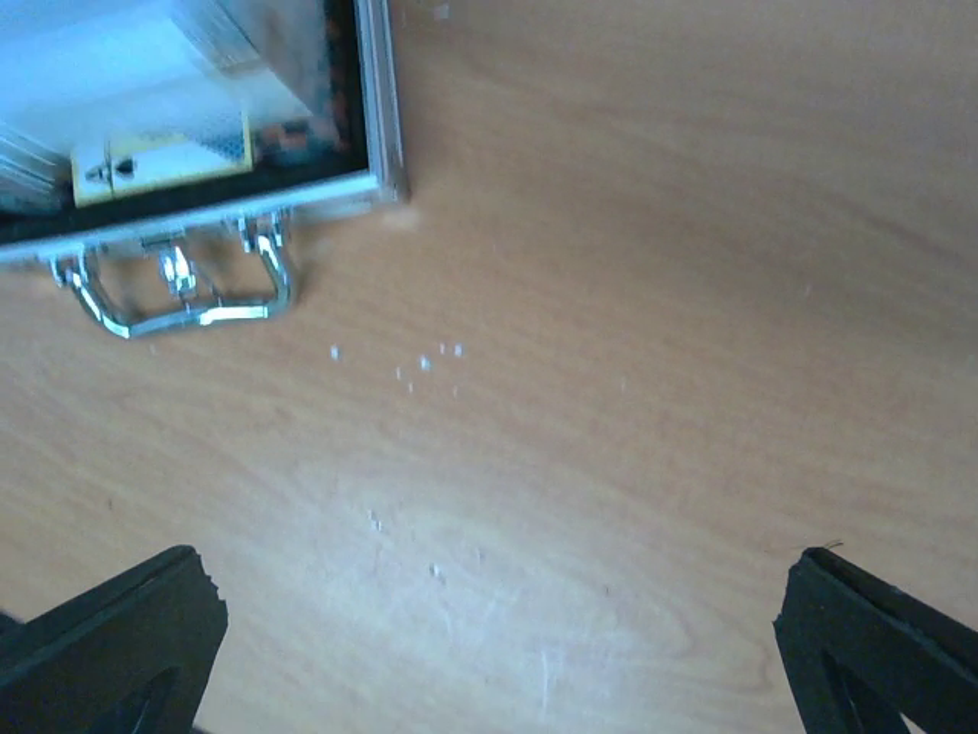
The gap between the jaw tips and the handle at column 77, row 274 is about 10.1 inches.
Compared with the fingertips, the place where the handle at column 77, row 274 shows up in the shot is higher.
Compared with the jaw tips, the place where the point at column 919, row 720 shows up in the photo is lower.
